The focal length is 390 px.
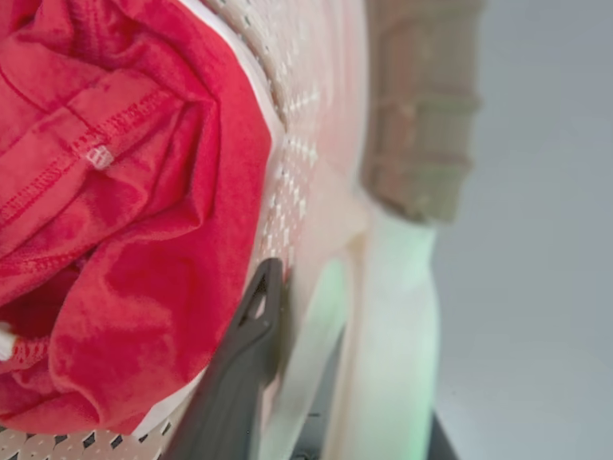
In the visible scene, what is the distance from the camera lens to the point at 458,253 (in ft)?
1.141

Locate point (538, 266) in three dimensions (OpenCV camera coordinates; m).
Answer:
(0.206, 0.033, 0.354)

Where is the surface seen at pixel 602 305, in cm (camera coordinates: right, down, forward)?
(27.5, 7.0, 36.5)

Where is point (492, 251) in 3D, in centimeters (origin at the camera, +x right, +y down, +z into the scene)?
(16.2, 1.9, 34.9)

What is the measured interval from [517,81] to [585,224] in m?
0.139

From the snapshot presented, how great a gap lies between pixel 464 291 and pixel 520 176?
4.34 inches

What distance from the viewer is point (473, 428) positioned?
394 millimetres

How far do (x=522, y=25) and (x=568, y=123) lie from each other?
84 millimetres

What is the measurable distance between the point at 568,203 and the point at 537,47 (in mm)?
129

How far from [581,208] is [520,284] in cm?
8.2

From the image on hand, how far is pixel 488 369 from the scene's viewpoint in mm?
389

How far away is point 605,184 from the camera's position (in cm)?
32.8

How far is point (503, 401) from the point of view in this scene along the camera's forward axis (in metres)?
0.392

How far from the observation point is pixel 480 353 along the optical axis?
0.383 metres

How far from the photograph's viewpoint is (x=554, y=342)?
379 mm

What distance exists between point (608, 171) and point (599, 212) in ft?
0.115

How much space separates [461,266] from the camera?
0.352 meters

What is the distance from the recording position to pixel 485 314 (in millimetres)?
369
